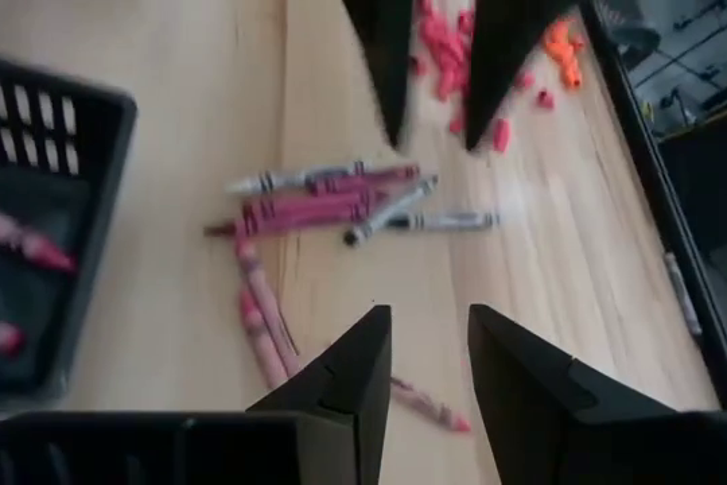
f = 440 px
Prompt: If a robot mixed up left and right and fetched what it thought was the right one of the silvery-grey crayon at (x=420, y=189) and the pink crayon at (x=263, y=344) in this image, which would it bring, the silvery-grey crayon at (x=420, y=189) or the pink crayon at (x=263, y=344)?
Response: The pink crayon.

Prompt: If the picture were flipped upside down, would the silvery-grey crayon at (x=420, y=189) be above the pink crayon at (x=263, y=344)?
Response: No.

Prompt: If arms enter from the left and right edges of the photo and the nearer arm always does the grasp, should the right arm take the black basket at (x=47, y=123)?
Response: No.

